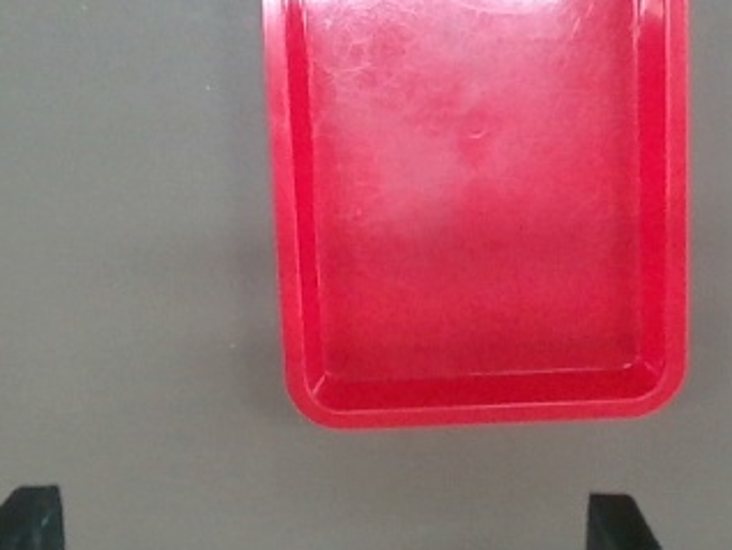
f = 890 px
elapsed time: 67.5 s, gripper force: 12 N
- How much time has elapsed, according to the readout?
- The elapsed time is 67.5 s.
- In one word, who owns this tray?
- Unknown
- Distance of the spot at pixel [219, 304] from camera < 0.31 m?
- no
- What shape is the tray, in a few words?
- Rectangular with rounded corners
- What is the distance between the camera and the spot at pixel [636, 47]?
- Its depth is about 0.567 m.
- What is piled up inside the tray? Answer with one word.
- Nothing
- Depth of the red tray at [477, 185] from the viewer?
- Estimated at 0.593 m.
